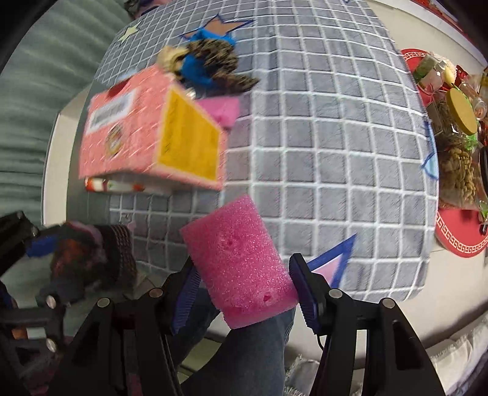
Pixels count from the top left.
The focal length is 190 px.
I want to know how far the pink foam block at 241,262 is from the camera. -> Approx. 9 centimeters.
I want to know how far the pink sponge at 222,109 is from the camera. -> Approx. 20 centimeters.
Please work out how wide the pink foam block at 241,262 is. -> Approx. 4 centimeters.
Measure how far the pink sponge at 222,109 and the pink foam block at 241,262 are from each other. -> Approx. 18 centimeters.
